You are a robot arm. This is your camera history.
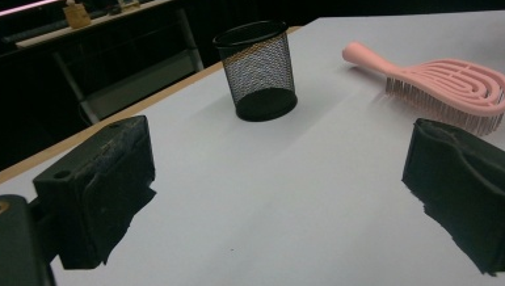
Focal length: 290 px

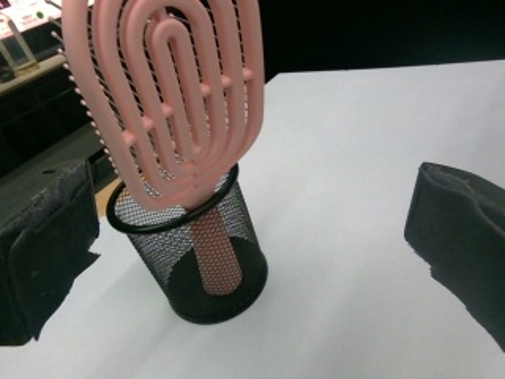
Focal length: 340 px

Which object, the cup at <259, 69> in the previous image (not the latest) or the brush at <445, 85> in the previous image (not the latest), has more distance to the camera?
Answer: the cup
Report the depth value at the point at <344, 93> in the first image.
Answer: 37.2 centimeters
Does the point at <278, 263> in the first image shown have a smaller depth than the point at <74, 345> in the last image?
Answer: yep
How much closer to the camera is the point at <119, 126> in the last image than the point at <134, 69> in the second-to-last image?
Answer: 161.8 centimeters
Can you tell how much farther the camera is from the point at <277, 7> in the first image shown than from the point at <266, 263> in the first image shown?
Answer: 131.0 centimeters
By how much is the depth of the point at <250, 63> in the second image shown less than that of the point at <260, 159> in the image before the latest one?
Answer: 14.4 centimeters
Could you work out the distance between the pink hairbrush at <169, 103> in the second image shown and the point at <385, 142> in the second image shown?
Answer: 29.5 centimeters
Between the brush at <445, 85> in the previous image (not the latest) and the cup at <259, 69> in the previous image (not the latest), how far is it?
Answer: 18.7 centimeters
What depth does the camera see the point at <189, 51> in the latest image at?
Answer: 12.8 centimeters
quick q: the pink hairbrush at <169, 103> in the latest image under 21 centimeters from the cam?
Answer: yep
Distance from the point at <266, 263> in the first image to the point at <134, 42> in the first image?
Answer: 180.5 centimeters
